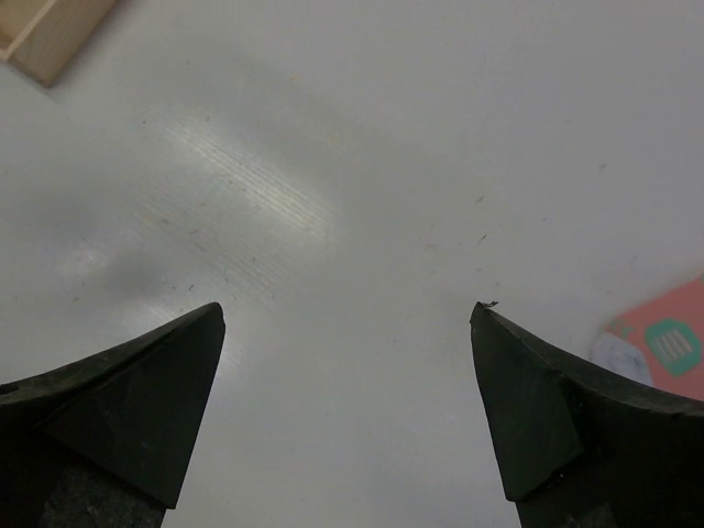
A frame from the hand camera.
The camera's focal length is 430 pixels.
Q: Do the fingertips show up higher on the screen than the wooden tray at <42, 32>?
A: No.
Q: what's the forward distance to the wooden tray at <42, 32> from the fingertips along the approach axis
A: 0.329 meters.
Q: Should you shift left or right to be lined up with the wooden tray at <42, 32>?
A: The answer is left.
